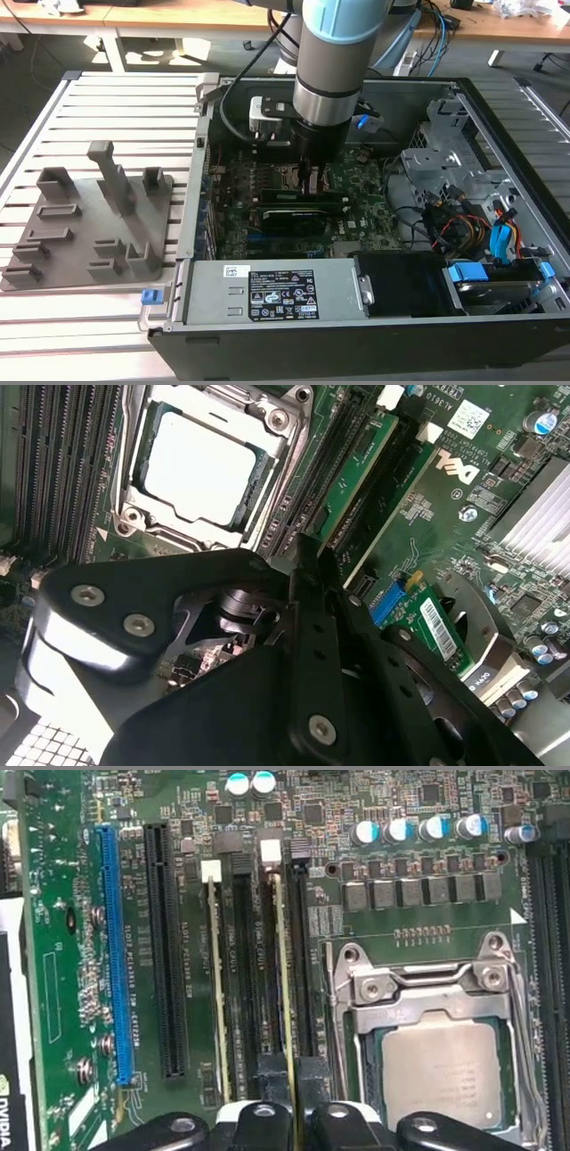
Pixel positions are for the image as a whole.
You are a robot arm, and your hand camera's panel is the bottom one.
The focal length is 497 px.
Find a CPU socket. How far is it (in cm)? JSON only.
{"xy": [438, 1064], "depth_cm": 18.0}
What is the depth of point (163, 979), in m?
0.179
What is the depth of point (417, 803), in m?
0.188
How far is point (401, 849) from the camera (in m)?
0.187
